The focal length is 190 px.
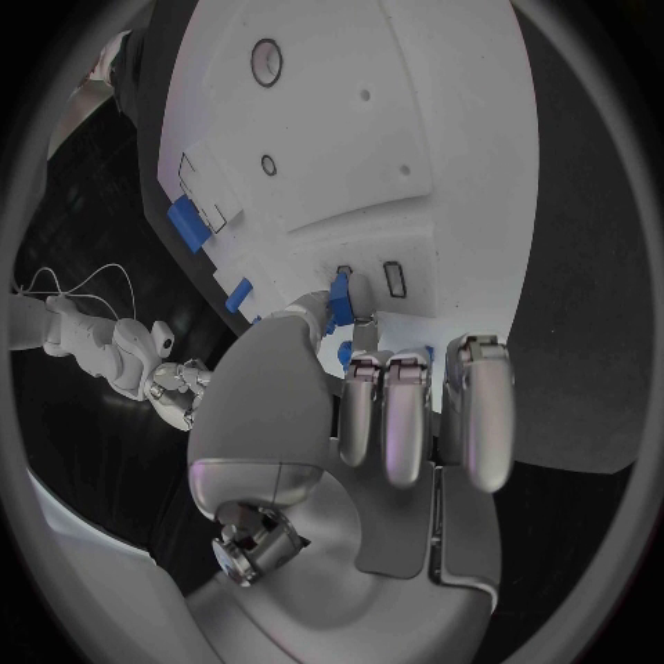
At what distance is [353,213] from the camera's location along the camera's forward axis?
0.343 ft

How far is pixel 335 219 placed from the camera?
4.47 inches

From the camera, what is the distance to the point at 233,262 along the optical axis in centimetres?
22.3

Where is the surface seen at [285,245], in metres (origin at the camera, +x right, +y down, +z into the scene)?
(-0.044, -0.062, 0.157)

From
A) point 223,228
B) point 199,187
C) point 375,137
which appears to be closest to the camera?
point 375,137

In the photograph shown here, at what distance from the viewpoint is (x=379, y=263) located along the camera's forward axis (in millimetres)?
110

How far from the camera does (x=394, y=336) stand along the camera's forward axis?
6.68 inches

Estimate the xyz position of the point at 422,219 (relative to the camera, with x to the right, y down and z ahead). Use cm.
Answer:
(4.5, -4.7, 8.4)

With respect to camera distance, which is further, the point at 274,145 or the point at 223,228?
the point at 223,228

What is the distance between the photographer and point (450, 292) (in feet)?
0.344

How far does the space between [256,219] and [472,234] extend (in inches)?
6.43

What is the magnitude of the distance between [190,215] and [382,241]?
22.6cm

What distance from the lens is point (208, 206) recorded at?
137 mm

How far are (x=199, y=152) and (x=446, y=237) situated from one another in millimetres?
186

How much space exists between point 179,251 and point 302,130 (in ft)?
1.569

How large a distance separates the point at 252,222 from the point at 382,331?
14.6 cm

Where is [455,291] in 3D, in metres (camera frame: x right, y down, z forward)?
(0.074, -0.021, 0.102)

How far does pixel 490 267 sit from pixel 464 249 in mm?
17

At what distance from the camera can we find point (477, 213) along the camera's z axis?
66 millimetres

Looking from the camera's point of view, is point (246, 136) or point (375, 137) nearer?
point (375, 137)

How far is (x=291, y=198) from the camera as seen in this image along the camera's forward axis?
0.353 feet

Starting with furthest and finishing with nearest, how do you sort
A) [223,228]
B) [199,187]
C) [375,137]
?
1. [223,228]
2. [199,187]
3. [375,137]

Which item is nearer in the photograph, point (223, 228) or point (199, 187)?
point (199, 187)
